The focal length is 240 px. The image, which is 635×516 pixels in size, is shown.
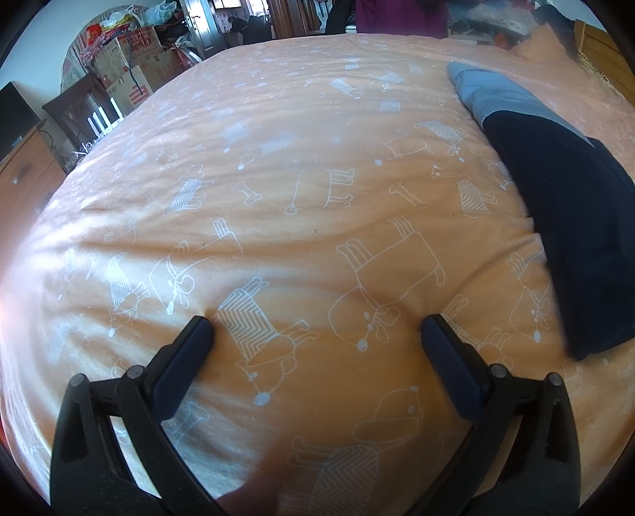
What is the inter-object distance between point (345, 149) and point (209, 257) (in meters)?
0.123

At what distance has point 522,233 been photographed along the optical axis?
0.366 ft

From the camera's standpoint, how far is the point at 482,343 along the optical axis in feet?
0.283

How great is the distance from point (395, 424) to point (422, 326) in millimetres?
43

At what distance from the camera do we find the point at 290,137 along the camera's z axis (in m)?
0.193

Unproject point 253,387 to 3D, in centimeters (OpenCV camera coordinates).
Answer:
(-2.5, 5.5, 9.0)

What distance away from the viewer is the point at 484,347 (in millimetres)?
85

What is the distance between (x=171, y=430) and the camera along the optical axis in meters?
0.078

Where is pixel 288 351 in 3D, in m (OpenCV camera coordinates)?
(-0.010, 0.040, 0.098)

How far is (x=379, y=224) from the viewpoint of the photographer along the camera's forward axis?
126 millimetres

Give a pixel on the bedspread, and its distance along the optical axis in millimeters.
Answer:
(277,178), 160 millimeters

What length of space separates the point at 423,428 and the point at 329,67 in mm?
462

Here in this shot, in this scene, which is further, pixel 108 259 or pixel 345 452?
pixel 108 259

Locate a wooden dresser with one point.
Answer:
(24, 174)

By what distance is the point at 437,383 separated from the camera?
0.083m

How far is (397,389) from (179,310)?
11.0 cm

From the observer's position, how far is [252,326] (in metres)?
0.105

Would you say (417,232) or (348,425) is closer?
(348,425)

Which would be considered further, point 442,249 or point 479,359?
point 442,249
